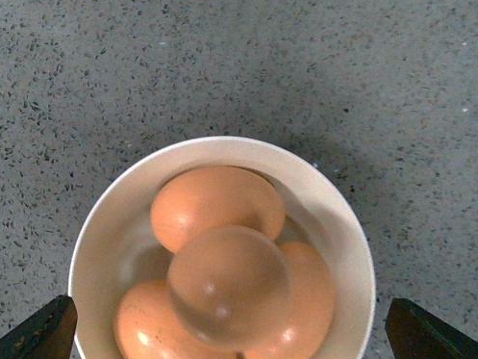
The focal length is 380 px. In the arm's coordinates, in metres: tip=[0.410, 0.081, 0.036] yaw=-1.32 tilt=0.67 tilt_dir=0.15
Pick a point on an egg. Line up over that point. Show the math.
Egg: at (229, 288)
Spot straight below the gripper: (212, 302)
Error right in the image ≈ 0.004 m
Error up in the image ≈ 0.005 m
Image right, in the arm's axes = (cos(yaw), sin(yaw)) = (cos(-1.32), sin(-1.32)) = (0.248, -0.969)
Image up, in the arm's axes = (-sin(yaw), cos(yaw)) = (0.969, 0.248)
Move = error right * image right + error up * image up = 0.004 * (0.248, -0.969) + 0.005 * (0.969, 0.248) = (0.006, -0.003) m
New position = tip + move = (0.410, 0.081) + (0.006, -0.003) = (0.416, 0.078) m
Distance to move = sqrt(0.006^2 + (-0.003)^2) = 0.007 m
Lined up before the move (within 0.02 m)? 0.007 < 0.02, so yes
